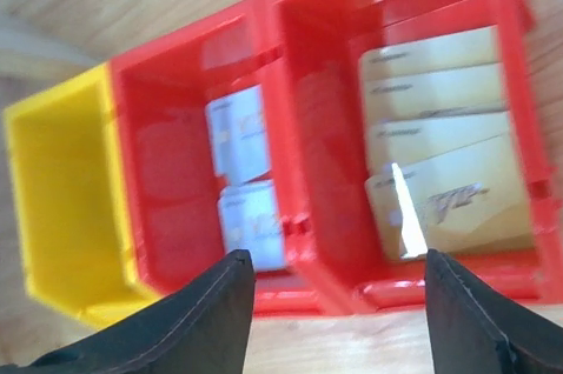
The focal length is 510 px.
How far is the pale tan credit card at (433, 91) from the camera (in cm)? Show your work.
Actual size ≈ 2.4 cm
Opposite edges: (431, 72), (436, 113)
Size in the image = √((436 - 431)² + (113 - 72)²) = 41 px
Distance = focal length × actual size / size in the image = 510 × 2.4 / 41 = 29.9 cm
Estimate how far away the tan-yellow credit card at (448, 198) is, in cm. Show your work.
Actual size ≈ 5.5 cm
Opposite edges: (437, 156), (462, 250)
Size in the image = √((462 - 437)² + (250 - 156)²) = 97 px
Distance = focal length × actual size / size in the image = 510 × 5.5 / 97 = 28.9 cm
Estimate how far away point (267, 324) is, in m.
0.363
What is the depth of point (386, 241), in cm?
30.2
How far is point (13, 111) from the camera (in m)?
0.366
